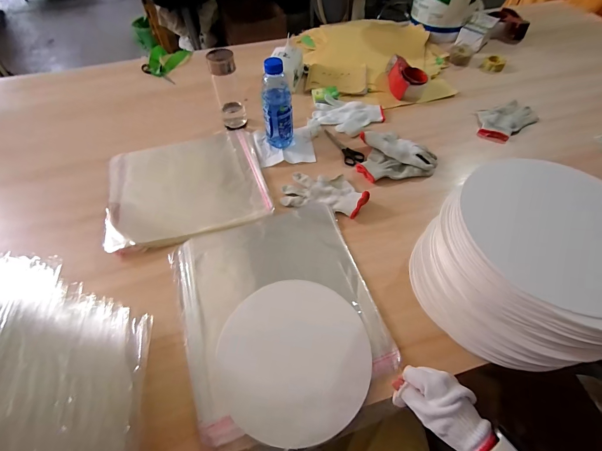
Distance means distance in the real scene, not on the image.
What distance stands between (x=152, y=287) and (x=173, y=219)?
5.85 inches

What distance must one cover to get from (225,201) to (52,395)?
1.379ft

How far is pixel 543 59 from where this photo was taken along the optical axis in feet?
3.301

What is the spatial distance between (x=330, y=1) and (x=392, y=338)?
1.261 m

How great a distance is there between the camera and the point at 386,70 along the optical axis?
3.009ft

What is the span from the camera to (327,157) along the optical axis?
2.394 feet

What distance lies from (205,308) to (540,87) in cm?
115.5

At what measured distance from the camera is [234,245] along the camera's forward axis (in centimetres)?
57.6

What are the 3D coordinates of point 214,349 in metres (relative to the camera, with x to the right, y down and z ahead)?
(-0.140, 0.201, 0.471)

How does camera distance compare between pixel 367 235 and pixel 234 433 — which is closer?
pixel 234 433

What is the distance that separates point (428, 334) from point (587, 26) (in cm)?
140.8

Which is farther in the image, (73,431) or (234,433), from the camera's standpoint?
(234,433)

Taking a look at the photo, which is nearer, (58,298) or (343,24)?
(58,298)

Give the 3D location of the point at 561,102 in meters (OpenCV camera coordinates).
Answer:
(0.771, -0.365, 0.865)

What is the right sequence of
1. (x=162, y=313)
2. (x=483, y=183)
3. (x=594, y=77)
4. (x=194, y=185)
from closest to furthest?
(x=162, y=313) < (x=483, y=183) < (x=194, y=185) < (x=594, y=77)

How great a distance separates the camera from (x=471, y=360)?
0.455 meters

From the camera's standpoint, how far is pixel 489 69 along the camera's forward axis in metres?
0.948

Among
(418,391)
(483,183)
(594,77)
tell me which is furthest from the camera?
(594,77)

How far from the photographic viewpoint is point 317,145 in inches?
29.95

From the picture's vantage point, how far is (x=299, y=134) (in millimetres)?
779

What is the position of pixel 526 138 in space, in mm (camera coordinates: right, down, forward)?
(598, -230, 773)

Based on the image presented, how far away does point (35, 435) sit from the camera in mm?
279

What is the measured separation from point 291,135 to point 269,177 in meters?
0.137
